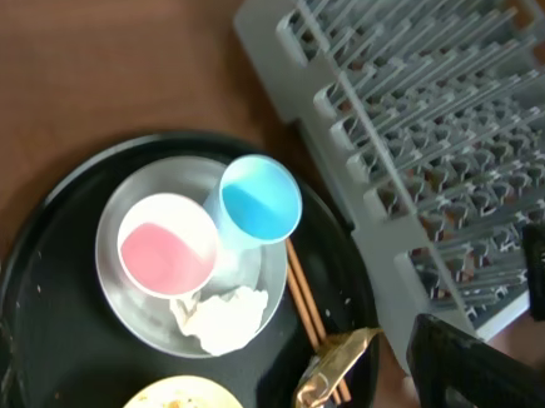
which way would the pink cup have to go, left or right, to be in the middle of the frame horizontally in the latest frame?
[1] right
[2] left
1
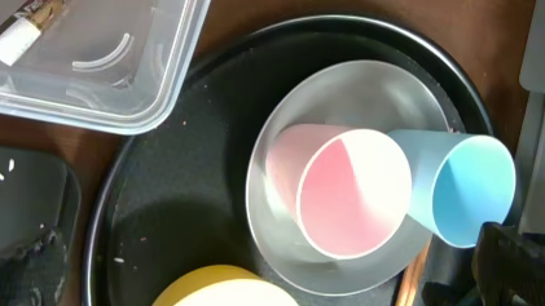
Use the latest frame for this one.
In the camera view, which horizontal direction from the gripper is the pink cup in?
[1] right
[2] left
1
